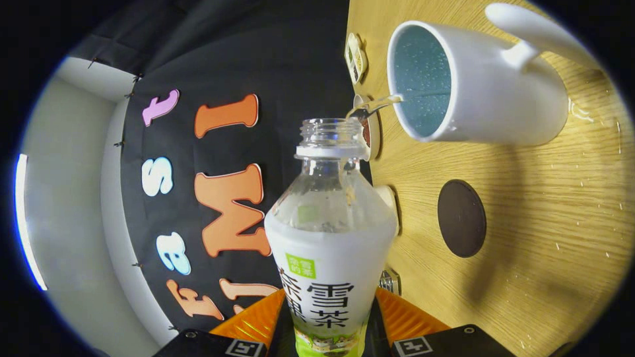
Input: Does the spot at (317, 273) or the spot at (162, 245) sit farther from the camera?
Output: the spot at (162, 245)
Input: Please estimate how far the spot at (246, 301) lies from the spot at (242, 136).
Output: 0.704m
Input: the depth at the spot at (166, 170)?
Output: 0.732m
